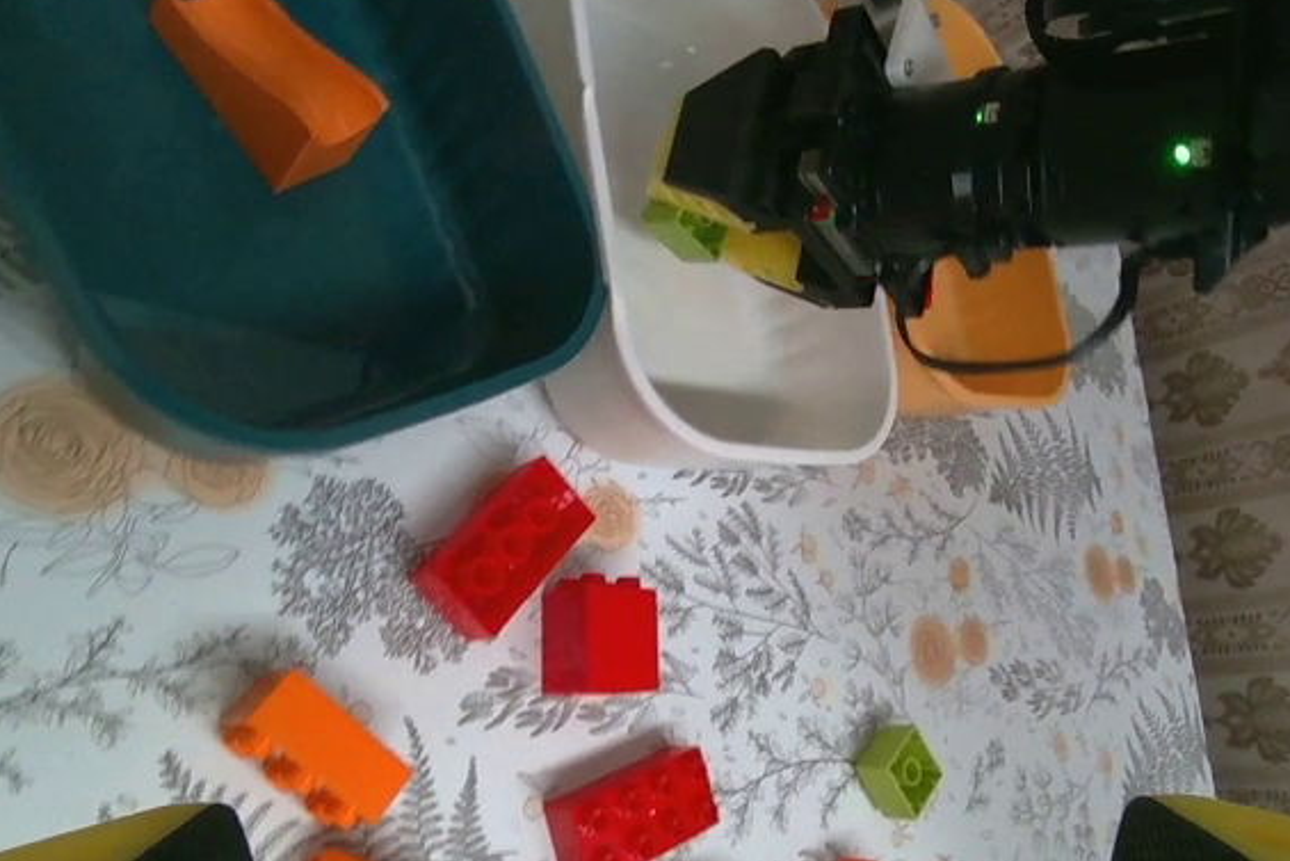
Does the orange lego at x=318, y=754 measure more than 4 cm in width?
Answer:
nope
As the image shows it, is the white container at x=708, y=366 left or right of the orange lego at x=318, y=754?
Answer:
right
In the image, to move the orange lego at x=318, y=754 to the white container at x=708, y=366, is the direction down or up?
Answer:
up
